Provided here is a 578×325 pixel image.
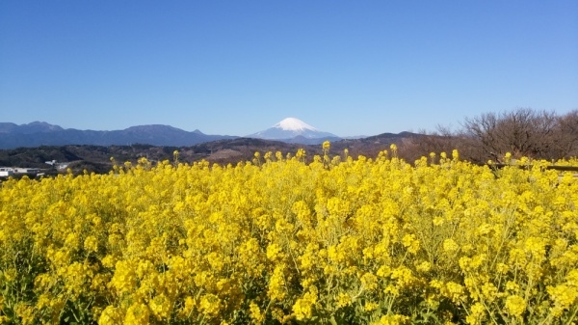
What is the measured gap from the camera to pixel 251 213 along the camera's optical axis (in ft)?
17.6

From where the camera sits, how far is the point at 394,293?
117 inches

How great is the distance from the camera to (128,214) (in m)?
6.80

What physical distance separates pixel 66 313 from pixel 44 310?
559 mm

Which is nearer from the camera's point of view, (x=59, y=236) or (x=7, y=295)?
(x=7, y=295)

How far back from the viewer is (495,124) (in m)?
33.8

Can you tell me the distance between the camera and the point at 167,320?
112 inches

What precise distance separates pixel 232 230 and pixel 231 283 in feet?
3.16

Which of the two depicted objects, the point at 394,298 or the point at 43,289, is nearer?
the point at 394,298

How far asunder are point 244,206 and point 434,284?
2823mm

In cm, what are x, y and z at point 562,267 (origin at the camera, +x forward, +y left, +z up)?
(348, -242, -93)

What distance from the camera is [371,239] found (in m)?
4.41

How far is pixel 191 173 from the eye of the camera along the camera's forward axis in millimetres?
10094

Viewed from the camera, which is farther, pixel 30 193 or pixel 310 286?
pixel 30 193

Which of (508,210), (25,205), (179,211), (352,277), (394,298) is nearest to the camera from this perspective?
(394,298)

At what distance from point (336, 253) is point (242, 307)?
0.95m

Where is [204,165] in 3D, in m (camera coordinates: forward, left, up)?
(12.84, 2.76, -0.09)

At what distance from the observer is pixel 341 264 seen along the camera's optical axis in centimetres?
348

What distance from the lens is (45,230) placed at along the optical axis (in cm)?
508

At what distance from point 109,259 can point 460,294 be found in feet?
10.5

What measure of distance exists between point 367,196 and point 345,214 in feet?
4.84

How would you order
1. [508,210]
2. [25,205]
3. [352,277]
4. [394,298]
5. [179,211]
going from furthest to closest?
[25,205] → [179,211] → [508,210] → [352,277] → [394,298]

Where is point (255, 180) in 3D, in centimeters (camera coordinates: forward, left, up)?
(869, 74, -41)
